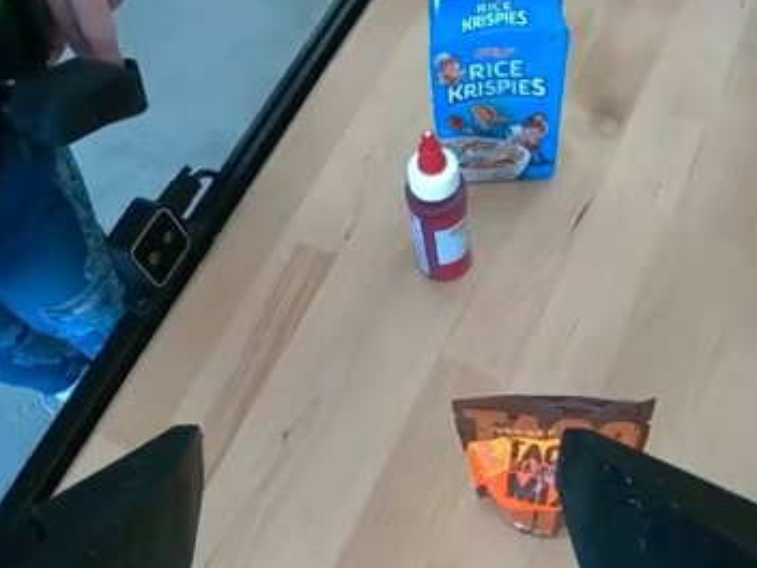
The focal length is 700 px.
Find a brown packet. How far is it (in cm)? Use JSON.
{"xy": [512, 427], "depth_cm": 29.9}
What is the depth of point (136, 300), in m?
0.496
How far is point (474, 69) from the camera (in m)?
0.396
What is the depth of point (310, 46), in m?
0.579
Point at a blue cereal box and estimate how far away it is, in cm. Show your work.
Location: (500, 31)
Opposite edges: (433, 85), (564, 79)
Apparent size = sqrt((564 - 433)^2 + (85 - 79)^2) = 131 px
Real size: about 7.4 cm
Depth = focal length * real size / apparent size = 700 * 7.4 / 131 = 39.5 cm
